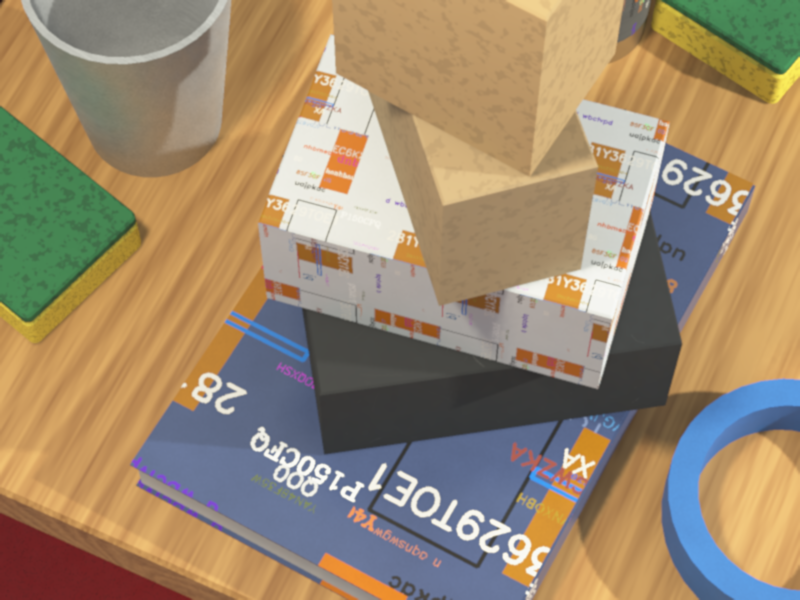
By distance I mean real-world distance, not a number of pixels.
The spot at pixel x=287, y=76 and the spot at pixel x=131, y=230 sit about 10.8cm from each other.
Along the camera's viewing axis, the spot at pixel x=287, y=76 is 92.2cm out.
Of the spot at pixel x=17, y=19 and the spot at pixel x=403, y=244, the more distant from the viewpoint is the spot at pixel x=17, y=19.
Seen from the camera, the spot at pixel x=83, y=72 lies at a depth of 81.3cm.
Going straight from the spot at pixel x=247, y=260 to the spot at pixel x=403, y=244 covers 16.7cm.
